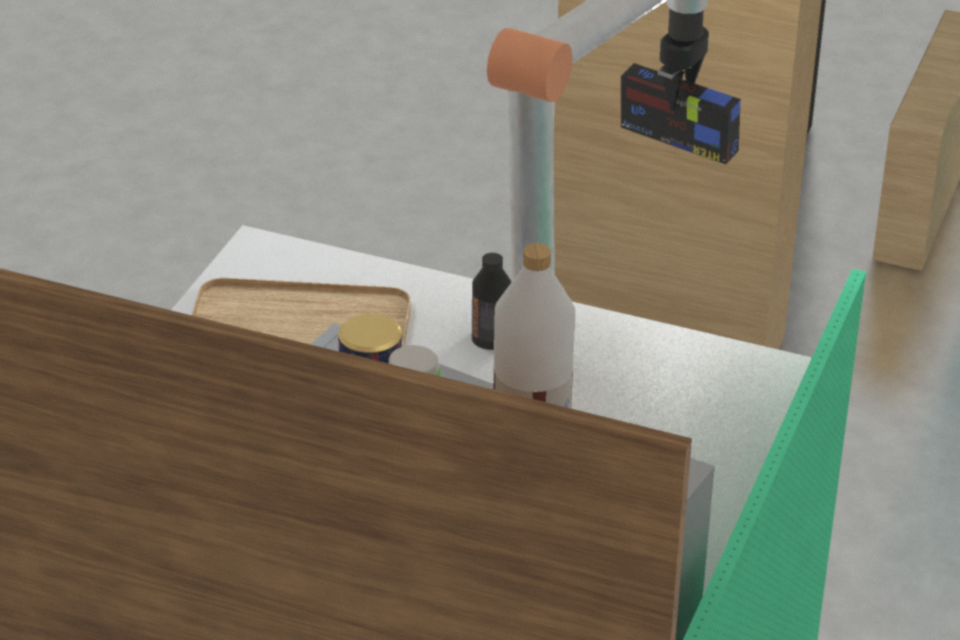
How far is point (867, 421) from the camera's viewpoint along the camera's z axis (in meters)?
4.63

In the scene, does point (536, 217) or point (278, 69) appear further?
point (278, 69)

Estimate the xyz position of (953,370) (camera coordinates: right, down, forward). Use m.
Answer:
(0.943, 0.101, 4.766)

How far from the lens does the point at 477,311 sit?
340.0 centimetres

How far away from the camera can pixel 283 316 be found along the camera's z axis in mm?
3484

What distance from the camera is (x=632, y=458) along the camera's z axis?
2.42m

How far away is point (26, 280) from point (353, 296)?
3.178 ft

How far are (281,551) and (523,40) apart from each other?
2.239 feet

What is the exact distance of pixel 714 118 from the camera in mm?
3393

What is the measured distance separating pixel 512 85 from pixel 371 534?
60.3 cm

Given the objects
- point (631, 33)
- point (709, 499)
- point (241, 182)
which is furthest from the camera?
point (241, 182)

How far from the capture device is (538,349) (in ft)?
8.46

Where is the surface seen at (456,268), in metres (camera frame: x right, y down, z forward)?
(-0.049, -0.108, 5.031)

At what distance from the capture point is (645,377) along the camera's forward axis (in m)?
3.38

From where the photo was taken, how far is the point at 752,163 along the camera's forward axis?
4422mm

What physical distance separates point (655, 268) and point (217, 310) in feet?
4.45

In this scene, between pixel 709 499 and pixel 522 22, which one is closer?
pixel 709 499
